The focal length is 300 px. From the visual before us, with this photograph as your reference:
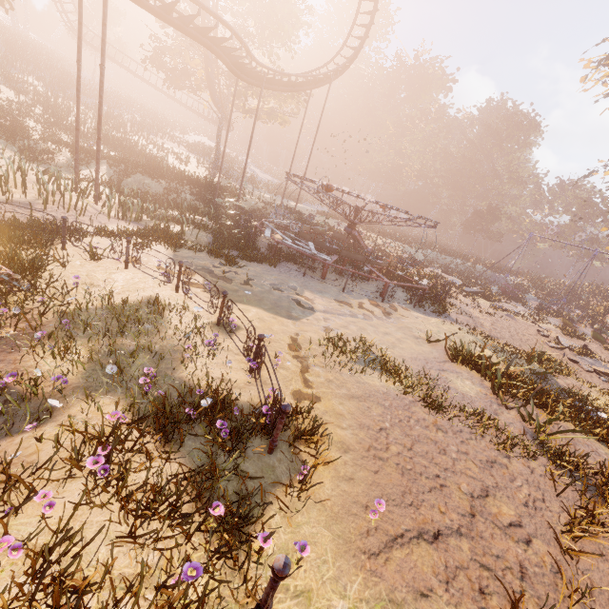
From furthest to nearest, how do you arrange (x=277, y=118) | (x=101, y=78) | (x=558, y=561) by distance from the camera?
(x=277, y=118), (x=101, y=78), (x=558, y=561)

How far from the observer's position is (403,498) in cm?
476

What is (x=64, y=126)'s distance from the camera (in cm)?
2508

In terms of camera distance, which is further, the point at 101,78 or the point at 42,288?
the point at 101,78

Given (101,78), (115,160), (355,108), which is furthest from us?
(355,108)

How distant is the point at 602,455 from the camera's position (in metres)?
7.70

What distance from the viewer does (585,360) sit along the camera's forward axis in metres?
16.4

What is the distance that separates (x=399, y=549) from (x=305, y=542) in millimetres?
1460

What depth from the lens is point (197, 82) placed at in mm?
28922

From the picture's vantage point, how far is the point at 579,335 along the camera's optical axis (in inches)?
850

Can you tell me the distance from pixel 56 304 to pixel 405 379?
28.2ft

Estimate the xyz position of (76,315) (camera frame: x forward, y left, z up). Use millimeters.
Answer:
(6930, 5186, -249)

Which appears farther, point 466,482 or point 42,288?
point 42,288

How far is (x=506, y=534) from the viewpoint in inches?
186

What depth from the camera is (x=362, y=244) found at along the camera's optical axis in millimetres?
22391

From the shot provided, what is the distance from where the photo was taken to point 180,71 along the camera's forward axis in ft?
96.4

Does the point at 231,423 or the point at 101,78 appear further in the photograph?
the point at 101,78

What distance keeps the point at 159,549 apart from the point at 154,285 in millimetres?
7112

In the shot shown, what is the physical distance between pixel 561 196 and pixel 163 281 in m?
79.6

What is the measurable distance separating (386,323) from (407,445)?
21.9 ft

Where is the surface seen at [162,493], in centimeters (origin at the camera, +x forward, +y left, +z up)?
(351, 164, -218)

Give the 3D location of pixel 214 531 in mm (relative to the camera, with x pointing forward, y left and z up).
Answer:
(3289, 971, -2451)

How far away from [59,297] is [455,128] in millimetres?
95852
